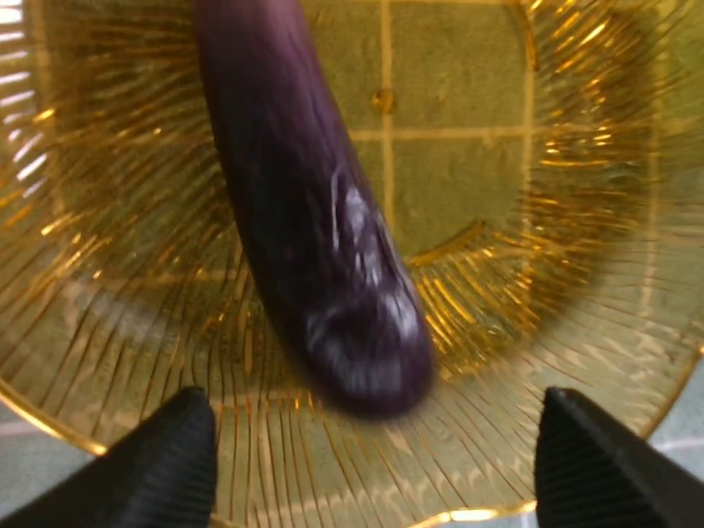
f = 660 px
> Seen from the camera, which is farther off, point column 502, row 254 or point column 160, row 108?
Point column 502, row 254
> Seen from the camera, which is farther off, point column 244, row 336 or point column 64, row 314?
Point column 244, row 336
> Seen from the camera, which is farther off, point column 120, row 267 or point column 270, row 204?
Point column 120, row 267
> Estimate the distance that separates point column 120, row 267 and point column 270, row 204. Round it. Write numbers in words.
Five centimetres
